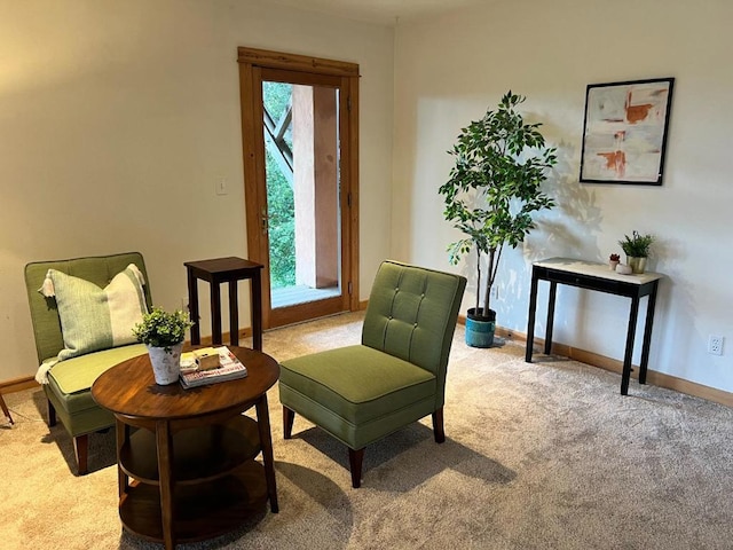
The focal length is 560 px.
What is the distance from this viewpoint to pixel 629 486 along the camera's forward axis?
246 cm

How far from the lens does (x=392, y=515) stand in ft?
7.35

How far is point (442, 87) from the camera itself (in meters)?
4.57

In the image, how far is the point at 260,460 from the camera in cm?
264

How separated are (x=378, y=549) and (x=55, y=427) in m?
1.90

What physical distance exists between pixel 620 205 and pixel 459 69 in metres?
1.70

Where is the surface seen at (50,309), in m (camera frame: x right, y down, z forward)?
(-1.65, 0.18, 2.90)

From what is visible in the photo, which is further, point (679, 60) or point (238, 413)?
point (679, 60)

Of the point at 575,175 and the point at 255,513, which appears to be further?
the point at 575,175

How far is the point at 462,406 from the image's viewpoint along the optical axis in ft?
10.6

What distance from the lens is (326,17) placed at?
441 cm

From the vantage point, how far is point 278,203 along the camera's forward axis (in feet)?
14.6

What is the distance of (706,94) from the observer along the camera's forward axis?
3164 millimetres

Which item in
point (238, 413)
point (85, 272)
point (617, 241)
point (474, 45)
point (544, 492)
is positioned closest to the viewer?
point (238, 413)

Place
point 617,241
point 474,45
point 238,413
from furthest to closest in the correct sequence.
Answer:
point 474,45 → point 617,241 → point 238,413

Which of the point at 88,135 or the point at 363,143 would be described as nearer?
the point at 88,135

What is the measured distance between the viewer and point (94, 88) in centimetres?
340

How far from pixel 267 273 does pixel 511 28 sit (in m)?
2.61

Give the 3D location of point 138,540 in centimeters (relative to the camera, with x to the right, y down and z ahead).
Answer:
(-86, 99, 208)

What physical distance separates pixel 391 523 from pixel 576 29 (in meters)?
3.27

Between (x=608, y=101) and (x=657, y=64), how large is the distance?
338mm

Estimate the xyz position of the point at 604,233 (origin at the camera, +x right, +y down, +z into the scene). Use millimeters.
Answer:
(1588, -279, 3713)

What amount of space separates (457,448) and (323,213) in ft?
8.44
